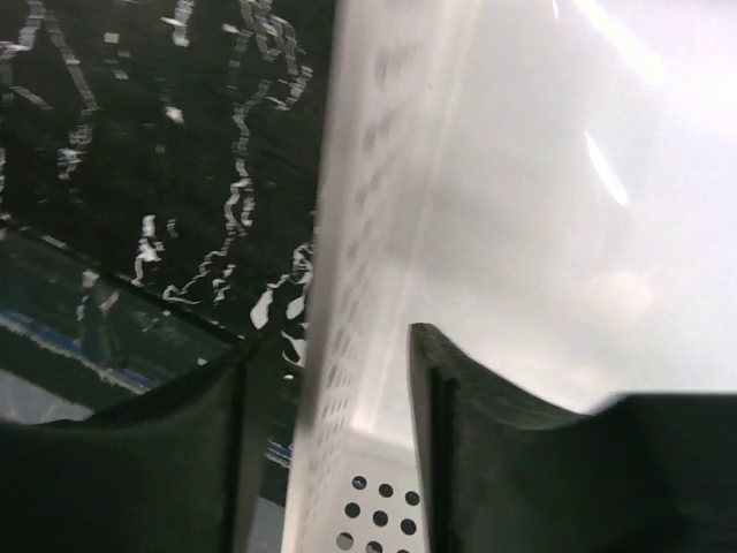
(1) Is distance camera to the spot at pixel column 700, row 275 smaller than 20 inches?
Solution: yes
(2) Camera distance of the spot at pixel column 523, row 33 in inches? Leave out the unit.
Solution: 5.7
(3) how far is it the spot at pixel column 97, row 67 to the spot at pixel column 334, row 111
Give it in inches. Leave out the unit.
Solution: 3.9
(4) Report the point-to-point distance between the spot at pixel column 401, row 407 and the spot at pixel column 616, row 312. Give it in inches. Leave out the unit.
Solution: 4.5
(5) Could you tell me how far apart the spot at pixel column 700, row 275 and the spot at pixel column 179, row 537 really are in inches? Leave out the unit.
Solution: 7.6
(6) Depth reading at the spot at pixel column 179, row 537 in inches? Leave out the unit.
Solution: 2.7
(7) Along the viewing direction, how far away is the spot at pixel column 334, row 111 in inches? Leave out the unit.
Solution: 6.7
